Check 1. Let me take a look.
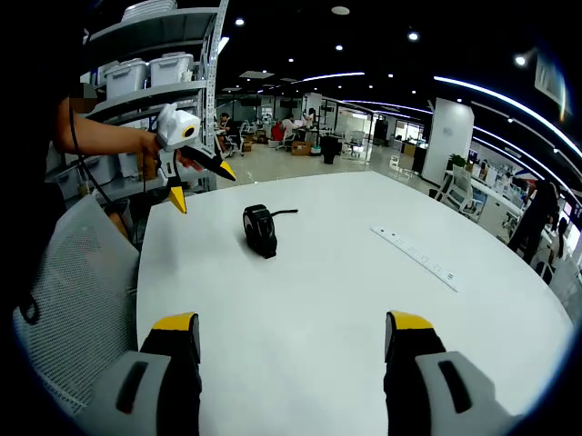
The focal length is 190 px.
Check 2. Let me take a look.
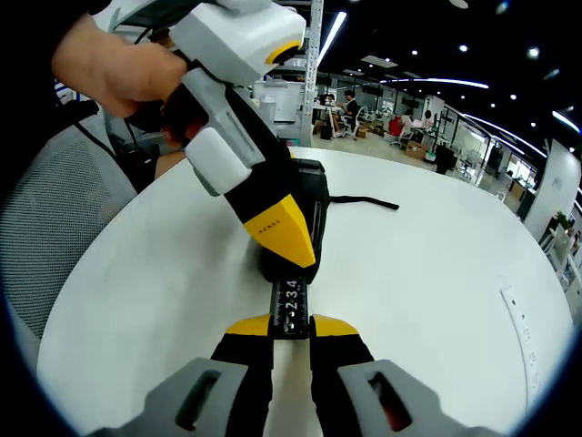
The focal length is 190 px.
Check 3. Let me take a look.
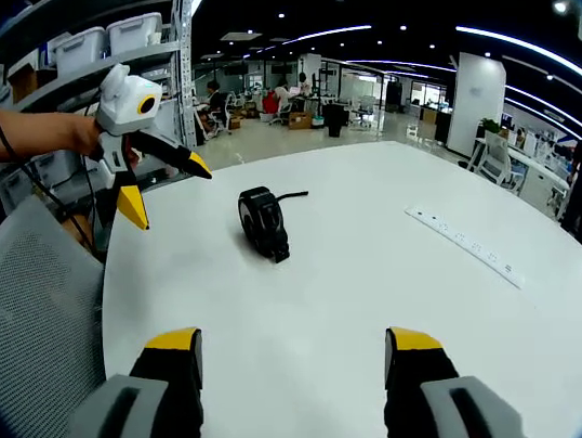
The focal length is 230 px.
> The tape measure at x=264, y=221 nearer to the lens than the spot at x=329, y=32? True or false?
true
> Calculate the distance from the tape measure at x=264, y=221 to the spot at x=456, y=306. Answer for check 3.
approx. 0.295m
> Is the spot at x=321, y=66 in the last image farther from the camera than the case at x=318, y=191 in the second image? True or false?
true
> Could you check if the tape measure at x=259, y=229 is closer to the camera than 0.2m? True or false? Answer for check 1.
false
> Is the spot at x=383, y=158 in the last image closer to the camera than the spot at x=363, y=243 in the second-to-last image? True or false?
false
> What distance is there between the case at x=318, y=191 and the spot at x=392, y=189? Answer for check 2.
approx. 0.253m
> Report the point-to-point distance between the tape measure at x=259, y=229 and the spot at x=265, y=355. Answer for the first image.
approx. 0.222m
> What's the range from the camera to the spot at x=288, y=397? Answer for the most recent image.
approx. 0.165m
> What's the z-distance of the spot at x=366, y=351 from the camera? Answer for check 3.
approx. 0.203m
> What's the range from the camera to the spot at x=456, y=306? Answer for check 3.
approx. 0.234m
